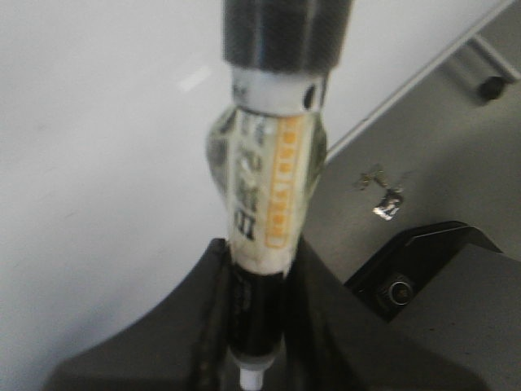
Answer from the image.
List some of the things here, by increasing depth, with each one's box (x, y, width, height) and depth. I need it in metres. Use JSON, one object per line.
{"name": "black plastic part", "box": [44, 239, 186, 152], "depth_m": 0.066}
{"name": "black plastic part", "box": [224, 0, 127, 73], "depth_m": 0.067}
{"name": "black plastic part", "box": [285, 242, 203, 149], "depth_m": 0.071}
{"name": "small silver metal part", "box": [232, 67, 95, 49], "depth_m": 0.074}
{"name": "black plastic part", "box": [229, 265, 54, 91], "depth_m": 0.108}
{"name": "black plastic part", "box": [345, 222, 156, 99], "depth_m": 0.975}
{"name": "small silver metal part", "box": [373, 189, 31, 32], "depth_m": 1.152}
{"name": "black plastic part", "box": [478, 77, 29, 24], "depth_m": 1.204}

